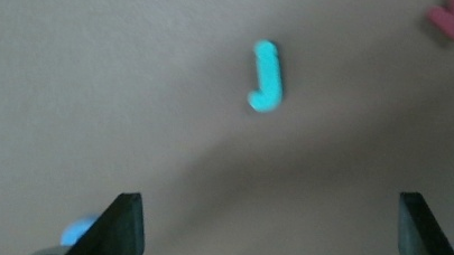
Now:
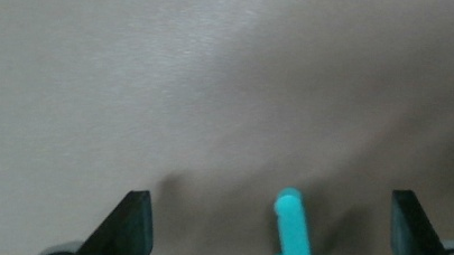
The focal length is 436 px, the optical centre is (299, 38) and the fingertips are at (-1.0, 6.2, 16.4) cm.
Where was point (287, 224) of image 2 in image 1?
[264, 64]
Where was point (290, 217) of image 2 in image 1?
[267, 59]
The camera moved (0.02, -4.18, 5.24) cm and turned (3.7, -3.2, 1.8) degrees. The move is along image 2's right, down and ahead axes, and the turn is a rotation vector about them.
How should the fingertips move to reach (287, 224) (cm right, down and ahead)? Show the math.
Match in image 1: (264, 64)
Lens distortion: small
Corrected for the turn = (264, 64) rotated by (-3.7, 3.2, -1.8) degrees = (290, 93)
Disparity in y = 93 − 224 = -131 px
Pixels from centre = 93 − 38 = 55 px
Depth = (focal length × move down − pixels from centre × move ahead) ÷ disparity = (436 × (-4.18) − 55 × 5.24) ÷ (-131) = (-1822.48 − 288.2) ÷ (-131) = -2110.68 ÷ (-131) = 16.1 cm
Right of the camera = (x − centre x) × depth ÷ focal length = (287 − 299) × 16.1 ÷ 436 = -0.4 cm
Down from the camera = (y − centre y) × depth ÷ focal length = (224 − 38) × 16.1 ÷ 436 = 6.9 cm
Offset = (right, down, depth) − fingertips = (-0.4, 6.9, 16.1) − (-1.0, 6.2, 16.4) = (0.6, 0.7, -0.3) cm
Is that point where the fingertips would close? yes
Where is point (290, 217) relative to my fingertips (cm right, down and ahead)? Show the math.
Match in image 1: (267, 59)
Lens distortion: small
Corrected for the turn = (267, 59) rotated by (-3.7, 3.2, -1.8) degrees = (292, 88)
Disparity in y = 88 − 217 = -129 px
Pixels from centre = 88 − 38 = 50 px
Depth = (focal length × move down − pixels from centre × move ahead) ÷ disparity = (436 × (-4.18) − 50 × 5.24) ÷ (-129) = (-1822.48 − 262) ÷ (-129) = -2084.48 ÷ (-129) = 16.2 cm
Right of the camera = (x − centre x) × depth ÷ focal length = (290 − 299) × 16.2 ÷ 436 = -0.3 cm
Down from the camera = (y − centre y) × depth ÷ focal length = (217 − 38) × 16.2 ÷ 436 = 6.7 cm
Offset = (right, down, depth) − fingertips = (-0.3, 6.7, 16.2) − (-1.0, 6.2, 16.4) = (0.7, 0.5, -0.2) cm
Is that point where the fingertips would close? yes
